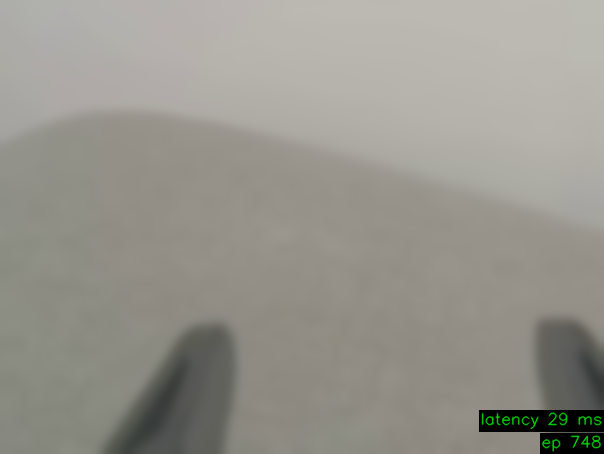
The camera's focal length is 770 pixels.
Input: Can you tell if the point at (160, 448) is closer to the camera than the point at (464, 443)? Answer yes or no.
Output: Yes.
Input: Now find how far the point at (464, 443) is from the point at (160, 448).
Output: I'd say 23.7 cm.
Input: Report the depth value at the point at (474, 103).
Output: 71.0 cm.
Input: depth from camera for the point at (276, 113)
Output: The point at (276, 113) sits about 76.2 cm away.
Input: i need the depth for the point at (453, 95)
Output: The camera is 71.2 cm from the point at (453, 95).
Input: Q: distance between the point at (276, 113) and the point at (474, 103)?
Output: My estimate is 19.4 cm.
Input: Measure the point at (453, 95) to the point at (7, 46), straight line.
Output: 45.2 cm
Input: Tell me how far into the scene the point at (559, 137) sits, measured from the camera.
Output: Around 70.5 cm.
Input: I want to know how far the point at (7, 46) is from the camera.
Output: Close to 80.6 cm.
